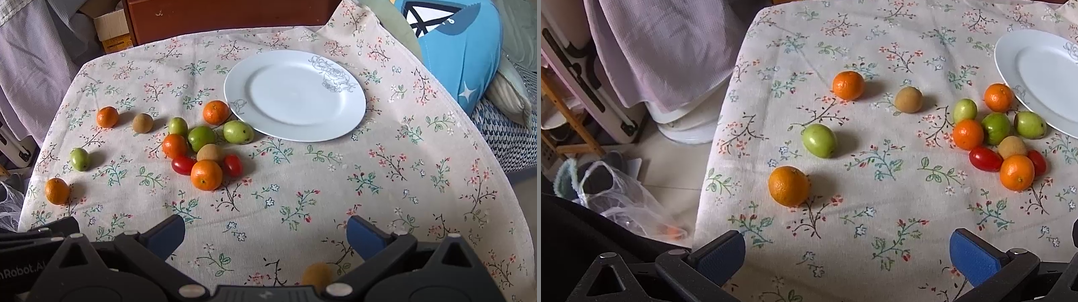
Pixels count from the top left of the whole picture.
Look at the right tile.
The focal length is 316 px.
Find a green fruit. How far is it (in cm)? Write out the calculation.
Position in the image: (820, 141)
Edge pixels: (803, 129), (834, 150)
Apparent size = √((834 − 803)² + (150 − 129)²) = 37 px
Actual size ≈ 3.5 cm
Distance from the camera = focal length × actual size / apparent size = 316 × 3.5 / 37 = 29.9 cm
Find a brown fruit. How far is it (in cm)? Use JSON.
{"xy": [907, 99], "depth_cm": 30.7}
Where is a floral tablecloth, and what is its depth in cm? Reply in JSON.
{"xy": [890, 34], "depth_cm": 40.1}
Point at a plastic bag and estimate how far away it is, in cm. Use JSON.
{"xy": [620, 199], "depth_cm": 48.8}
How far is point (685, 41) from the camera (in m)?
0.531
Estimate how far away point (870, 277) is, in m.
0.227
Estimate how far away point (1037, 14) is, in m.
0.424
